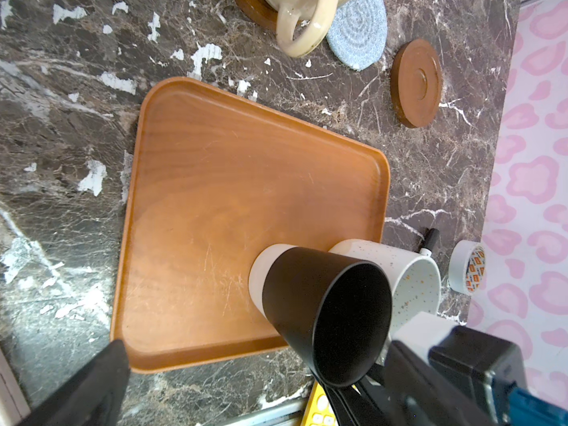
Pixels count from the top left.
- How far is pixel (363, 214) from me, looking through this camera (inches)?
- 14.3 inches.
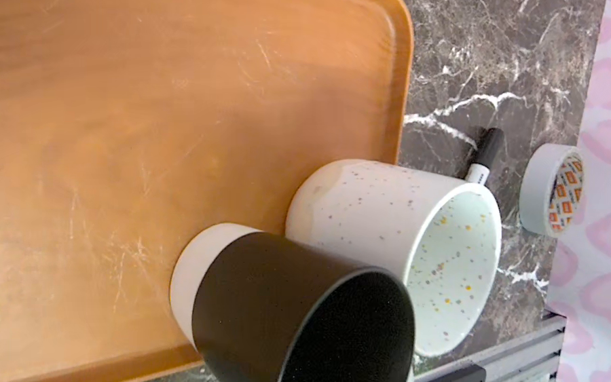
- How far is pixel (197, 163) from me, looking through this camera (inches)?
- 9.8 inches.
